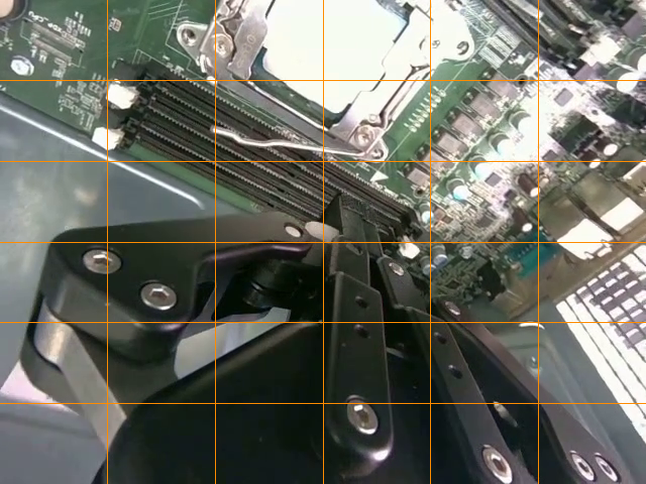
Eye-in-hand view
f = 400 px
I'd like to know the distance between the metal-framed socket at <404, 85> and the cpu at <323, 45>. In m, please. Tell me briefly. roughly 0.038m
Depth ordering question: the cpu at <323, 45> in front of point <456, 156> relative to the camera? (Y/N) Y
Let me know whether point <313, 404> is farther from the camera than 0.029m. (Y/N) Y
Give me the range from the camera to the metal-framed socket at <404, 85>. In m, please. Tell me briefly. The camera is 0.168m from the metal-framed socket at <404, 85>.
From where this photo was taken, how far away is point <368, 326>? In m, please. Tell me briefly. Depth: 0.087m.
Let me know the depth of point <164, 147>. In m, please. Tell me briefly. Looks like 0.183m.
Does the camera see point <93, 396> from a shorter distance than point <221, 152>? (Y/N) Y
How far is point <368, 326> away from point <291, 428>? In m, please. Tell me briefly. That's roughly 0.029m.
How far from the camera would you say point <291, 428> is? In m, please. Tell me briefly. Approximately 0.065m.
